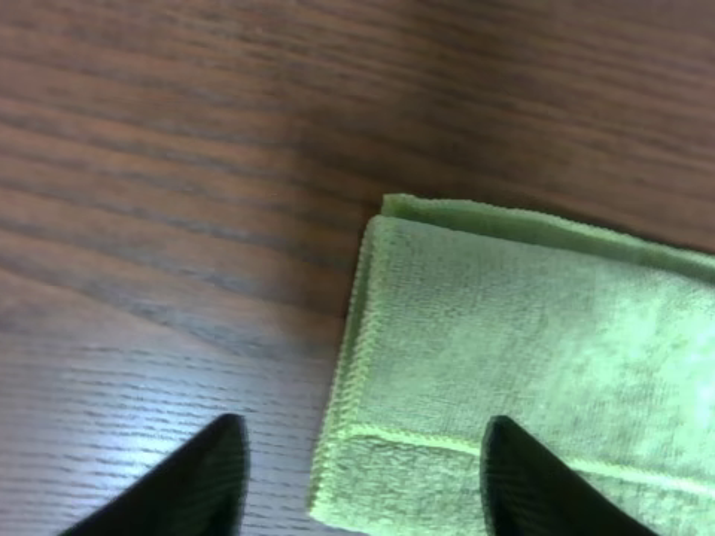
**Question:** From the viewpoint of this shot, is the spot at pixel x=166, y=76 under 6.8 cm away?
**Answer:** no

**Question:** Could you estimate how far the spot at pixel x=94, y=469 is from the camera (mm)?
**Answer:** approx. 159 mm

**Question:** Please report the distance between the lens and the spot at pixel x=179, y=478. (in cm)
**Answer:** approx. 6.7 cm

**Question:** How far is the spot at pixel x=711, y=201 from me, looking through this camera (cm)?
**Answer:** approx. 18.2 cm

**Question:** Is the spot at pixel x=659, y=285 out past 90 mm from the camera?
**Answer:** yes

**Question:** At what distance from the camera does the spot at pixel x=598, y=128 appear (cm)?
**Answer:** approx. 17.5 cm

